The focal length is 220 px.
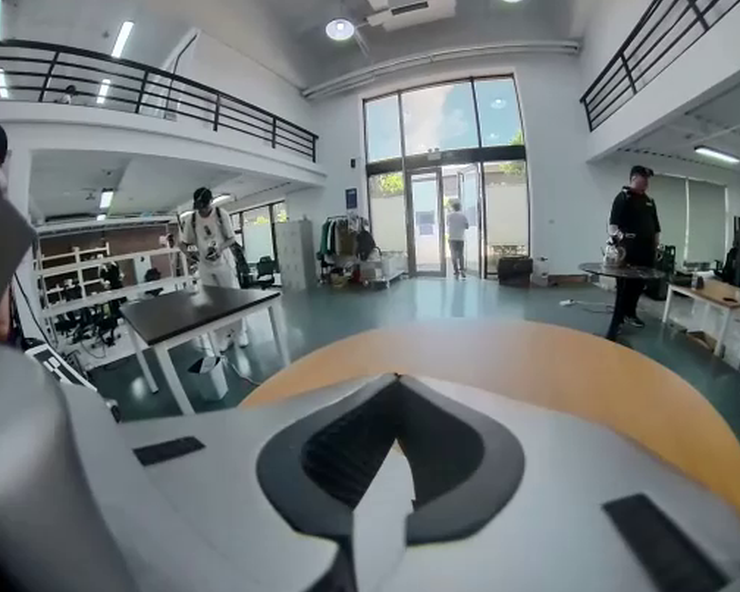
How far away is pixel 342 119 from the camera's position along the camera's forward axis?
13.073 feet

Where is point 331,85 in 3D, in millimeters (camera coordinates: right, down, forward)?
(-975, -4312, 3439)

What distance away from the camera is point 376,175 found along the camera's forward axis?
14.105 feet

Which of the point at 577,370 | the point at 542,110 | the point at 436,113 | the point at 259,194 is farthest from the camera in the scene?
the point at 259,194

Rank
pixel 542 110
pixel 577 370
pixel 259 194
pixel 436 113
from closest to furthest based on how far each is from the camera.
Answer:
pixel 577 370, pixel 542 110, pixel 436 113, pixel 259 194

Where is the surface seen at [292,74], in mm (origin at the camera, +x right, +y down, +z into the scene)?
(-1766, -4399, 3148)

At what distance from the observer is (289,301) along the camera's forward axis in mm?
3828

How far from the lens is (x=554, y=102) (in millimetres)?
2175

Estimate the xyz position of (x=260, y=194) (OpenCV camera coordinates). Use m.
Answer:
(-2.926, -2.550, 5.210)

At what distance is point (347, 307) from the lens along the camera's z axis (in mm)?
3299

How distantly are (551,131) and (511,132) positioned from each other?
2.421 feet

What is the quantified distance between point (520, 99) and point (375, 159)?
3.15 meters

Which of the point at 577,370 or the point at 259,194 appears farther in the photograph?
the point at 259,194

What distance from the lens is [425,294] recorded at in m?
3.42

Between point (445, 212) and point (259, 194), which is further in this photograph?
point (259, 194)

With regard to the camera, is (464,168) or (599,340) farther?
(464,168)

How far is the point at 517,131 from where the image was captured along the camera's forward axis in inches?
111.30

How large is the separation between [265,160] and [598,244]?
5966 millimetres

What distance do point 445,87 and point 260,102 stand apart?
3600 mm

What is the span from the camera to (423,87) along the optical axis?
10.704ft

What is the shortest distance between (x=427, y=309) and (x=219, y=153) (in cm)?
360.4

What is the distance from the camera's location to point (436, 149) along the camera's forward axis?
11.803 feet

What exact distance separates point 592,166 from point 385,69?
4.27 m
